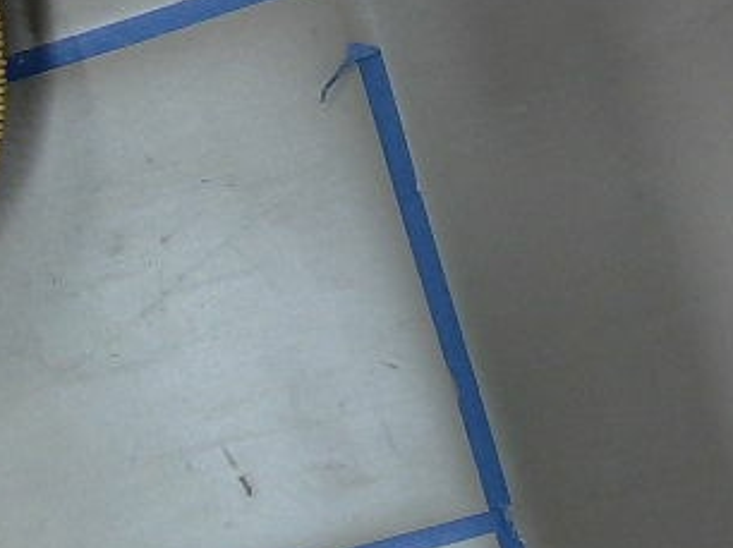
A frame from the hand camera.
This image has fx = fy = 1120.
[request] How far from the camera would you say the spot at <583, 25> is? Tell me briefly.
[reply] Around 40.5 cm.
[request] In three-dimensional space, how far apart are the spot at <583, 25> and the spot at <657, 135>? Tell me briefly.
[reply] Around 4.9 cm.
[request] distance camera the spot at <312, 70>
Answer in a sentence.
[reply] The camera is 41.2 cm from the spot at <312, 70>.
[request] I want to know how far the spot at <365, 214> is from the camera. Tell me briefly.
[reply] About 42.3 cm.
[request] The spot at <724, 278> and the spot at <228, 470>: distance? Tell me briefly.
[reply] Around 20.6 cm.
